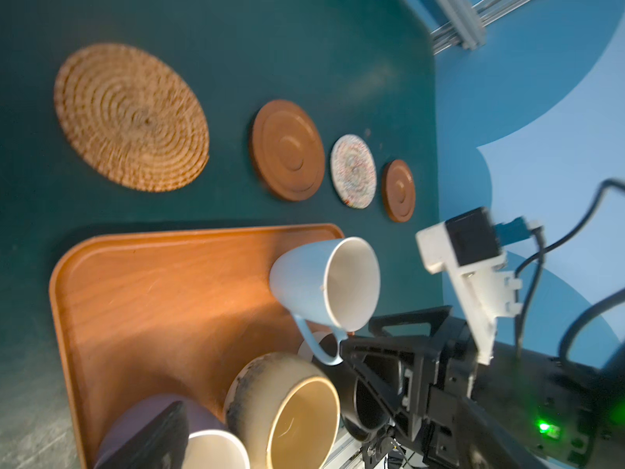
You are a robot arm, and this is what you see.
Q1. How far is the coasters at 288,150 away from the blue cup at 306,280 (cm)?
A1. 16.0

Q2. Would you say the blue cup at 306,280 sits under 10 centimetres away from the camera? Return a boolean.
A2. False

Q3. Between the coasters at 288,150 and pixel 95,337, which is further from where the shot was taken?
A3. coasters at 288,150

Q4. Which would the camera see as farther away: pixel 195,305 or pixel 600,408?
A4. pixel 195,305

